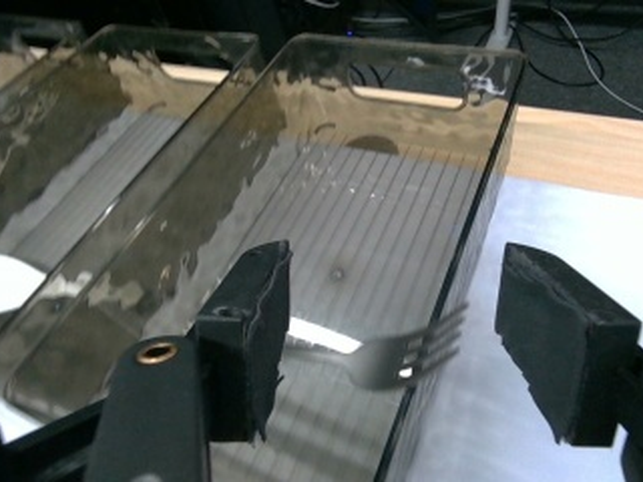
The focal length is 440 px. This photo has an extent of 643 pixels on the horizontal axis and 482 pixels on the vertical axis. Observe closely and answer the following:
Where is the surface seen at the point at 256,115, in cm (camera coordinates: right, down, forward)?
(-4.2, -8.2, 28.7)

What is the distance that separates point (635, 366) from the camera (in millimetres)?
65

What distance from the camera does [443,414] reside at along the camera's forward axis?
20.8 centimetres

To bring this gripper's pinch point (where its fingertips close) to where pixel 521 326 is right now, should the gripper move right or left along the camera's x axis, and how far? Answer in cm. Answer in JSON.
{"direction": "right", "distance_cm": 2.4}

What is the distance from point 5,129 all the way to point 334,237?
0.26m

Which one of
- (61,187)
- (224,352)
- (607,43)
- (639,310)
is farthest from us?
(607,43)

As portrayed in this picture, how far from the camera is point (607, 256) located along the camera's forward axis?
0.763 feet

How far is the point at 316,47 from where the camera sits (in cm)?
29.6

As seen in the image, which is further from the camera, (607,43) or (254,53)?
(607,43)

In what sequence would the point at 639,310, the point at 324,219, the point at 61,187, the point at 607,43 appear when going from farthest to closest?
the point at 607,43, the point at 61,187, the point at 324,219, the point at 639,310

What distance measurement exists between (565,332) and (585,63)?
151.9 centimetres

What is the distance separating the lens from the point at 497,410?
20.3 cm

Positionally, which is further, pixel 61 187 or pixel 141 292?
pixel 61 187

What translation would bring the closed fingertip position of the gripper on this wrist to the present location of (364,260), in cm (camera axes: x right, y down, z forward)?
(1.0, 0.5, 15.6)

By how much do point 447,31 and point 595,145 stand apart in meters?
1.42

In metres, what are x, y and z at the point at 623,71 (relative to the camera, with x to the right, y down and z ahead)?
(0.876, -0.493, 1.200)

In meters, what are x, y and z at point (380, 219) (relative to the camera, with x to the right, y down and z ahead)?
(0.039, -0.014, 0.283)

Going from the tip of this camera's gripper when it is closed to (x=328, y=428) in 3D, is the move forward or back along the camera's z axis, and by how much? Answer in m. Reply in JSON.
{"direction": "forward", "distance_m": 0.104}

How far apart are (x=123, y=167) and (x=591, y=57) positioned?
142.0 cm

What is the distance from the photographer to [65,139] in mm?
372

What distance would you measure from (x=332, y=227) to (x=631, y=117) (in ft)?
3.93

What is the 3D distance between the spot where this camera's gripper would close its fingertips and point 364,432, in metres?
0.13

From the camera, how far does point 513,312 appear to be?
8.9cm

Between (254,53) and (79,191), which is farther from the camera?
(79,191)

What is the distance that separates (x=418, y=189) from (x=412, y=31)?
4.870 ft

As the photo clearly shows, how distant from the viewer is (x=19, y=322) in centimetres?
20.3

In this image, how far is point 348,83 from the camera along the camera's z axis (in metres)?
0.31
